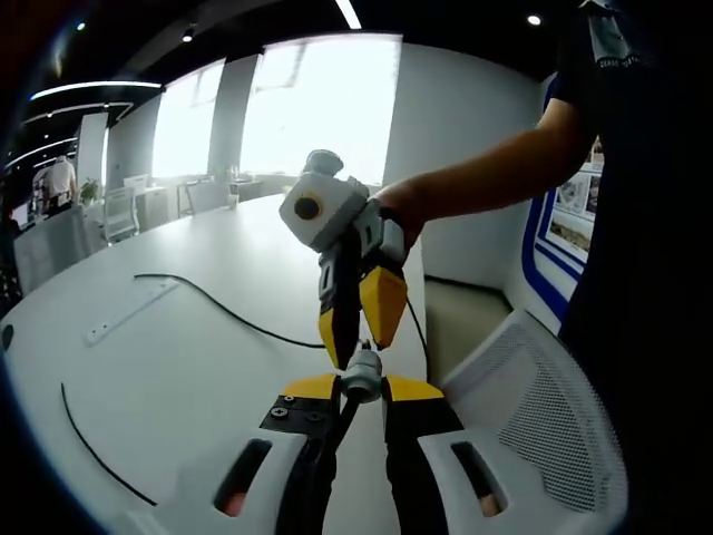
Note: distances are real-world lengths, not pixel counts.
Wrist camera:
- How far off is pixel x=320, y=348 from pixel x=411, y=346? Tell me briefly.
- About 6.3 inches, straight-line.
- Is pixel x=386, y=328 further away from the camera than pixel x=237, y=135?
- No.
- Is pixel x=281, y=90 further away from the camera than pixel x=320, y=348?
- Yes.
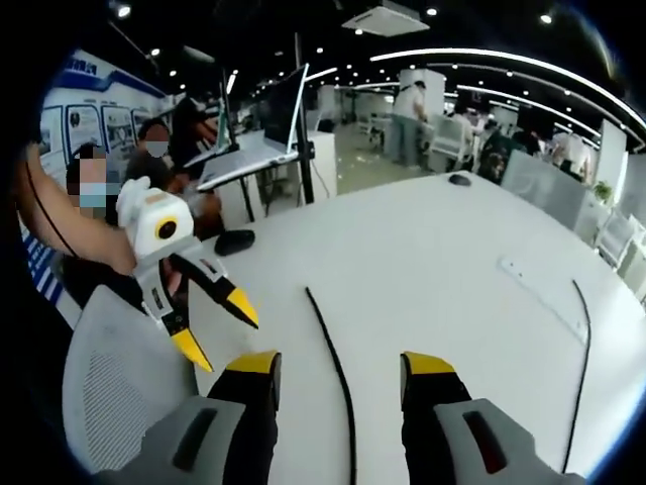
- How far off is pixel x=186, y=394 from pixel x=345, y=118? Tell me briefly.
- About 228.6 inches, straight-line.
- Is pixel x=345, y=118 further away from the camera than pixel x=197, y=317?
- Yes.
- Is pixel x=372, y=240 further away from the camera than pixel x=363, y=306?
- Yes.
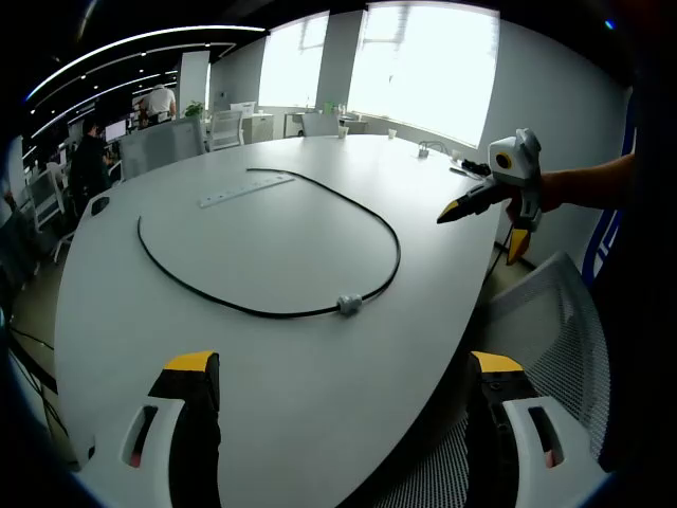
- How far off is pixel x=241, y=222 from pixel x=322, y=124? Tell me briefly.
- About 53.7 inches, straight-line.
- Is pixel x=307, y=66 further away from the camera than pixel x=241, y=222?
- Yes.
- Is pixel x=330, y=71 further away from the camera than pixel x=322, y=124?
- Yes.
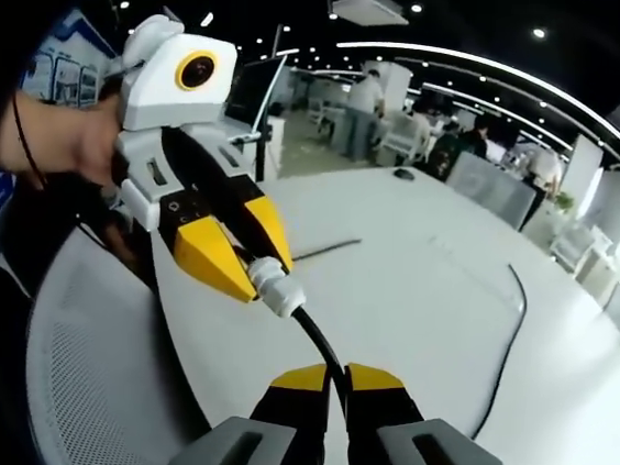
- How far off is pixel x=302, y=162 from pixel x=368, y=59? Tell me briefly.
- About 146.2 inches, straight-line.
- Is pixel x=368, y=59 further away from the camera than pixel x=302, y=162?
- Yes.
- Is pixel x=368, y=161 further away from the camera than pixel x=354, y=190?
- Yes.
